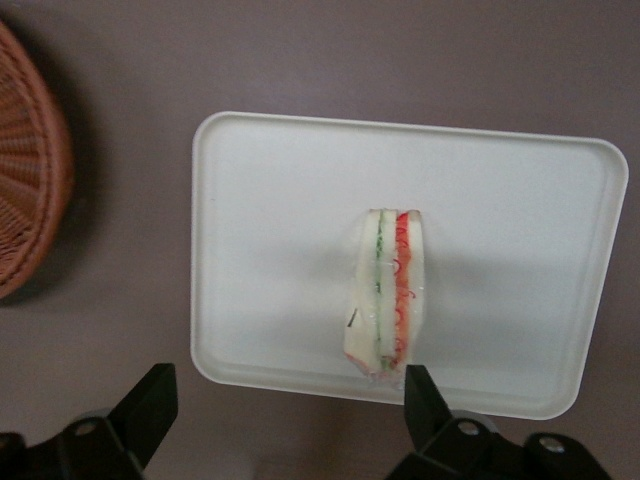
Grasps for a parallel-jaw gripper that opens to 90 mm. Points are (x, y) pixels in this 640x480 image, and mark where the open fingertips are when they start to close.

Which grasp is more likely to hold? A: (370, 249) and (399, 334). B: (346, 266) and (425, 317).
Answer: B

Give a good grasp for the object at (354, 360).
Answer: [[340, 287], [431, 299]]

